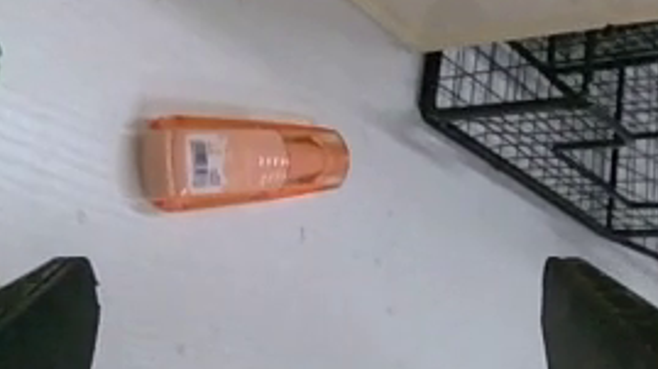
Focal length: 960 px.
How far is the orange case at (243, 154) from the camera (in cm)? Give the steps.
Actual size ≈ 2.5 cm
Edges: (243, 118), (243, 204)
Size in the image = 204 - 118 = 86 px
Distance from the camera = focal length * actual size / size in the image = 960 * 2.5 / 86 = 27.9 cm
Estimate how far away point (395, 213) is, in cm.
36.7
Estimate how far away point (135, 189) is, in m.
0.267
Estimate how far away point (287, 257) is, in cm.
31.6
